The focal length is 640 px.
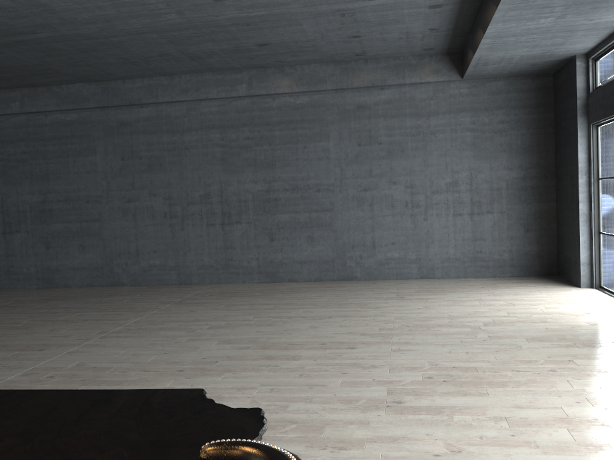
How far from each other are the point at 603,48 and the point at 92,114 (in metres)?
9.79

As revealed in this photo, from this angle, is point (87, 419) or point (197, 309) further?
point (197, 309)

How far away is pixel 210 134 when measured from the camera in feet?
43.4

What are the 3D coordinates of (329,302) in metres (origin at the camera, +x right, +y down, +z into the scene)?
(0.37, 1.17, 10.33)

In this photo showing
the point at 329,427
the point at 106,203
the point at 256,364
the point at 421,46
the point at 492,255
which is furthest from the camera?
the point at 106,203

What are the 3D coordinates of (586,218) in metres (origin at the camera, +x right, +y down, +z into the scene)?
(4.59, -0.18, 10.65)

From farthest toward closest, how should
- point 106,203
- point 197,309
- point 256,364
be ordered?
point 106,203
point 197,309
point 256,364

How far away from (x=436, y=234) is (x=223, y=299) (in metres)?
4.39

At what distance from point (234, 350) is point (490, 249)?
6.91 metres

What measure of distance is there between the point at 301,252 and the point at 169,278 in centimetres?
291

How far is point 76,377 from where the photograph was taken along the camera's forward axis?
6358 millimetres

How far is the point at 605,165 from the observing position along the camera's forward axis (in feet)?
33.1

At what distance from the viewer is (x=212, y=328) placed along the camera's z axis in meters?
8.57

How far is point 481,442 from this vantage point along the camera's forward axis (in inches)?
168

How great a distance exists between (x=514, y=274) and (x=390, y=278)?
2.36 meters

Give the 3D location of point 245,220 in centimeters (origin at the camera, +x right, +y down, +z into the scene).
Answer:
(-126, -20, 1320)

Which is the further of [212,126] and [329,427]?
[212,126]

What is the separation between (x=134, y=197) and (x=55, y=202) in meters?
1.82

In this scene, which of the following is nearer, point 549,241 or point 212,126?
point 549,241

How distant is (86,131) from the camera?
13.6 meters

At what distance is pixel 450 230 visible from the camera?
12.6m

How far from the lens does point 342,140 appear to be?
12.8 metres

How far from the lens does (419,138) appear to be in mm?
12592
